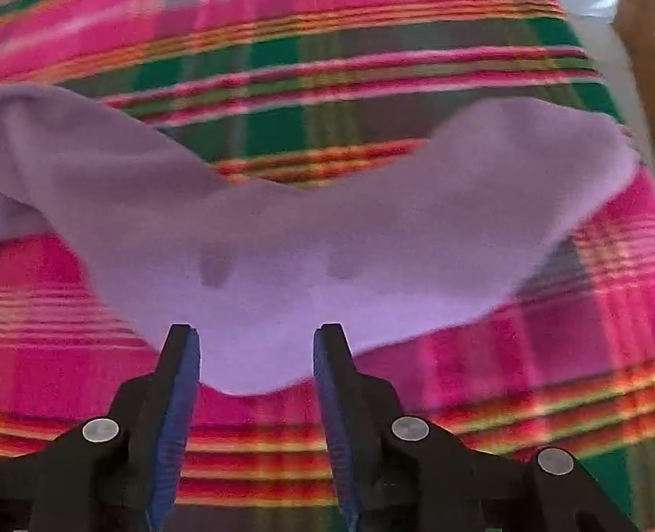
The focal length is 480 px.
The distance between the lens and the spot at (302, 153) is 241 mm.
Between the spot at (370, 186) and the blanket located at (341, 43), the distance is 146 mm.
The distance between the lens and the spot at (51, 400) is 180 mm.
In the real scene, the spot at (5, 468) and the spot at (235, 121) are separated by 226 mm, point to point.
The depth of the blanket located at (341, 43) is 288 mm.
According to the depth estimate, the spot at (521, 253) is 176 mm from the camera.
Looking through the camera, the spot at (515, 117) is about 198 mm away.
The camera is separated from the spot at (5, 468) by 65 mm.
